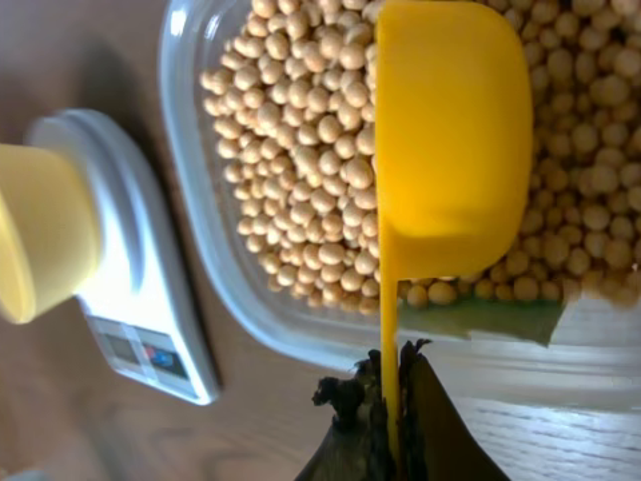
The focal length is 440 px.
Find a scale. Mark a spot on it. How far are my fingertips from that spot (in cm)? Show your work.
Where the fingertips would meet: at (380, 397), depth ≈ 9.5 cm
Scale: at (135, 295), depth ≈ 30.5 cm
Ahead = object depth − fingertip depth = 30.5 − 9.5 = 21.0 cm
Right of the fingertips ≈ -17.4 cm
Down from the fingertips ≈ 0.6 cm
Distance = √(ahead² + right² + down²) = √(21.0² + (-17.4)² + 0.6²) = 27.3 cm
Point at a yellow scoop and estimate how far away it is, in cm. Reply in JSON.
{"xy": [453, 147], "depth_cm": 8.8}
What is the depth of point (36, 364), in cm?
62.9
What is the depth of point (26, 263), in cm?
24.0
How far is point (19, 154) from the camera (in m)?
0.26
